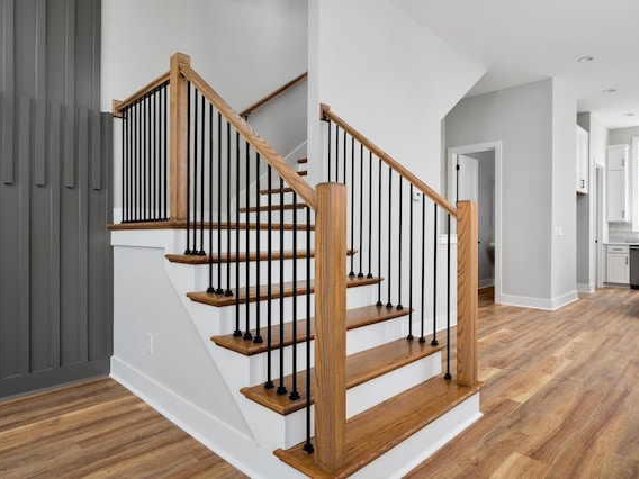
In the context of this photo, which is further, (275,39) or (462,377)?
(275,39)

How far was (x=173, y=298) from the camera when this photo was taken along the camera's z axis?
7.66ft

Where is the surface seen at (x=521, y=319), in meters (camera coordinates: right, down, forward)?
(2.31, 0.92, 4.72)

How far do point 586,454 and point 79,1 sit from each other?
3938 mm

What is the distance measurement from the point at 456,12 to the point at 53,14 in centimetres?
322

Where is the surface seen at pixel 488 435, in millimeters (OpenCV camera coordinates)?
(861, 997, 2104)

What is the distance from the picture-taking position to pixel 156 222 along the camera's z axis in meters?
2.53

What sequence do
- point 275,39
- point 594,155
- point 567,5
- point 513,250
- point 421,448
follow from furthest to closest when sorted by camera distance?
point 594,155 > point 513,250 > point 275,39 > point 567,5 > point 421,448

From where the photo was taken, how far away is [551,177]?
17.2ft

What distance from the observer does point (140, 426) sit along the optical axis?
226cm

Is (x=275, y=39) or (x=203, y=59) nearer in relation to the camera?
(x=203, y=59)

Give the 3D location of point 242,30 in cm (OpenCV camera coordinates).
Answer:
(-75, -205, 414)

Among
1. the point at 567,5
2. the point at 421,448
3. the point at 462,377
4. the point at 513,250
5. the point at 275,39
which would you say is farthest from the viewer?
the point at 513,250

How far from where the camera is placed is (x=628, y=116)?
7137 mm

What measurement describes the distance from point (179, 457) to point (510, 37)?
4.70 metres

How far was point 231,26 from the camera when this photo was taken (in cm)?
401

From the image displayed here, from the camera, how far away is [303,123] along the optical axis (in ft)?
15.5

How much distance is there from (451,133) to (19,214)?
5401 millimetres

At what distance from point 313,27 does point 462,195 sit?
398 cm

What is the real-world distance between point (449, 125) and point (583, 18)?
7.86ft

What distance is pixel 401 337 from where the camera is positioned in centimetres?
259

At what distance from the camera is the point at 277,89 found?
446 cm
